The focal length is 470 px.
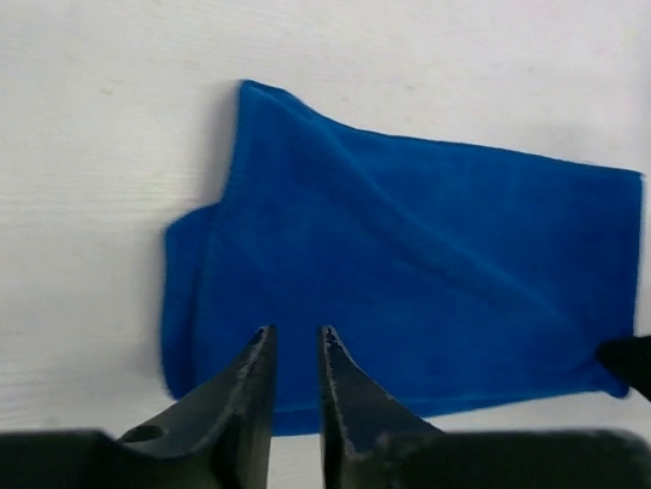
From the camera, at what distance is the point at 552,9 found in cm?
33.0

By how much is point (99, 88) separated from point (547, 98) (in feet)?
0.92

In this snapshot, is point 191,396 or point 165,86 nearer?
point 191,396

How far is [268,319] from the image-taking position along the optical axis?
22.7 centimetres

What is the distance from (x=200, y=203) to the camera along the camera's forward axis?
0.725ft

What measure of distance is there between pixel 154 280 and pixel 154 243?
1.7 cm

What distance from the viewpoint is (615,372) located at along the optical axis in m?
0.30

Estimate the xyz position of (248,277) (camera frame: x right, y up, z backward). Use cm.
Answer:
(-3.6, -1.6, -22.3)

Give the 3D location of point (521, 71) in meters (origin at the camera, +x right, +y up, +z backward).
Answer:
(0.131, 0.115, -0.315)

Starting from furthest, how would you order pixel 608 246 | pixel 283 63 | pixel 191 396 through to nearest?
pixel 608 246
pixel 283 63
pixel 191 396

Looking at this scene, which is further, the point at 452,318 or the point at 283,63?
the point at 452,318

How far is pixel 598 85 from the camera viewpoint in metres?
0.35

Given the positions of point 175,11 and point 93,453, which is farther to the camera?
point 175,11

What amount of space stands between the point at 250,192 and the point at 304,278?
0.164 feet

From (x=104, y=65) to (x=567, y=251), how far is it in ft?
0.96

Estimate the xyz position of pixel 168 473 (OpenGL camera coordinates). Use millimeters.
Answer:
(-14, -21, -42)

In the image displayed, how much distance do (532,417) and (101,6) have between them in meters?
0.34

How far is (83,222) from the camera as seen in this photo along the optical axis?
199 millimetres

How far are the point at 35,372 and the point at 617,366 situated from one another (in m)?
0.33

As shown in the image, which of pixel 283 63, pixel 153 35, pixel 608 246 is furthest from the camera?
pixel 608 246

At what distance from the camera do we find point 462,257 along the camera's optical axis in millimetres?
271

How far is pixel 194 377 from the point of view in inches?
8.46

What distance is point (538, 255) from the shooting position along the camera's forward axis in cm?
30.1
